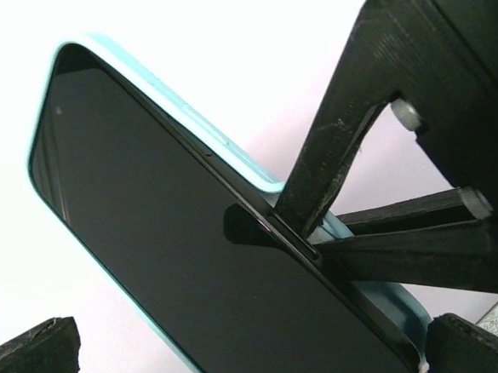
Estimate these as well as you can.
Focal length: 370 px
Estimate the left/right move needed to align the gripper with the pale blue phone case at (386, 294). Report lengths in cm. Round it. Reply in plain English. 4 cm right to line up with the pale blue phone case at (386, 294).
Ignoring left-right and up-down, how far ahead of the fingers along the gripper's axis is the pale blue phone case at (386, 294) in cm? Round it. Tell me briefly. Approx. 1 cm.
